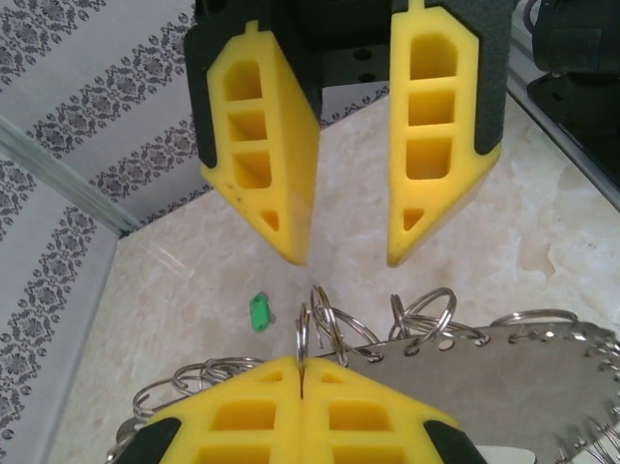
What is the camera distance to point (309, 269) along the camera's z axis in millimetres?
472

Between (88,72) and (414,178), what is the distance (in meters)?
0.68

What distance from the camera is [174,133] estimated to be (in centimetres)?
70.7

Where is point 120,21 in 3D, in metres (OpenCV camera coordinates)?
(-0.280, -0.310, 0.568)

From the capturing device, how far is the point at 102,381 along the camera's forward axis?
54.2 centimetres

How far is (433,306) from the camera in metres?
0.36

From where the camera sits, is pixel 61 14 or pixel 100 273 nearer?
pixel 61 14

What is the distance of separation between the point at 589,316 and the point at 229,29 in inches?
12.75

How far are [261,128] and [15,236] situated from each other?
70.1 centimetres

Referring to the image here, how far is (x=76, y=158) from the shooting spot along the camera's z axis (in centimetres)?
72.6

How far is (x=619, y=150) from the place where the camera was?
356 millimetres

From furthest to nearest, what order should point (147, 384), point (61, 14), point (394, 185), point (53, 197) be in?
point (53, 197), point (61, 14), point (147, 384), point (394, 185)

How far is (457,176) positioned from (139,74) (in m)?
0.66

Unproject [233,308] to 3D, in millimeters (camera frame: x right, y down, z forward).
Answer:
(-98, 98, 496)

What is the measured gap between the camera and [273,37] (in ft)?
0.34

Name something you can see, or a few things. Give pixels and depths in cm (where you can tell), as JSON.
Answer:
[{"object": "keyring", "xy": [449, 309]}, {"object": "green scrap", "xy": [259, 312], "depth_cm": 46.2}]

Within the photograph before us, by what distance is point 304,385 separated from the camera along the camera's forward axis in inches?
2.99

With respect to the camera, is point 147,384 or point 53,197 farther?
point 53,197
